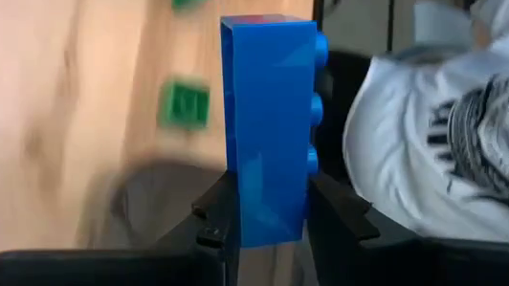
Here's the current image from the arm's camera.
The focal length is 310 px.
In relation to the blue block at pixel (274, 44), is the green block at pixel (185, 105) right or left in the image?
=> left
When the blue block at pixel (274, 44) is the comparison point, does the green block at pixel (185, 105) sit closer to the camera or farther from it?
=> farther
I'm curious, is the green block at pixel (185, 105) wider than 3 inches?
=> No.
